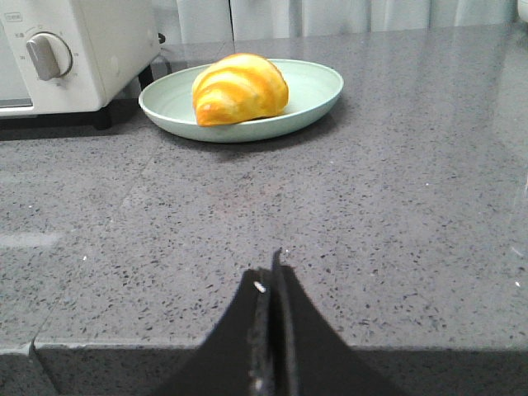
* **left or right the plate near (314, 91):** Right.
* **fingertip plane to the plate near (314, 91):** 0.329 m.
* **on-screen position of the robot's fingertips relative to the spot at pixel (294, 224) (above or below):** Below.
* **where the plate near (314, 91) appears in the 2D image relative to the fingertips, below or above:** Above.
